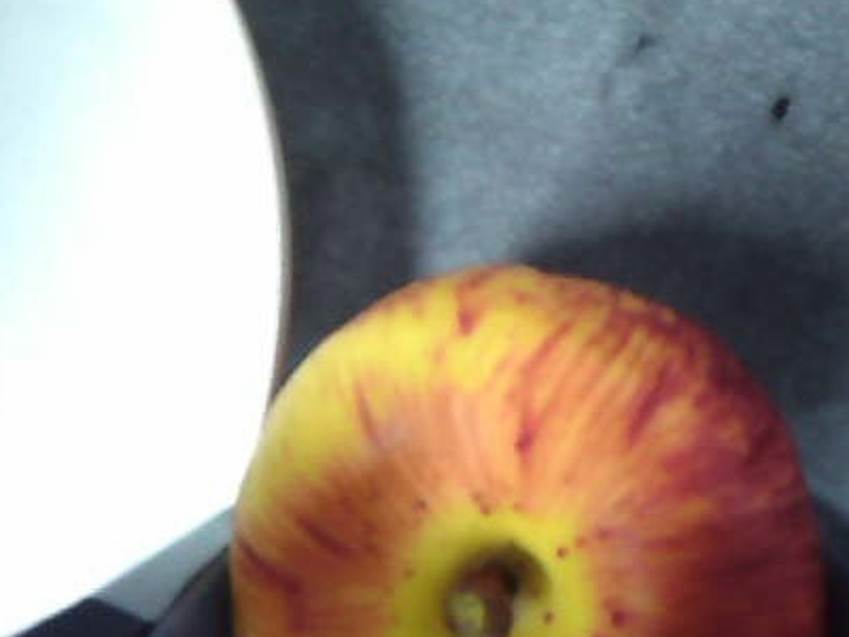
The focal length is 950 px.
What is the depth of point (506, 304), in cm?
10.5
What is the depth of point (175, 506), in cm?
16.0
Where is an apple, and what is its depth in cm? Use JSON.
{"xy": [525, 517], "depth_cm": 9.9}
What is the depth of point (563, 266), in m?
0.16
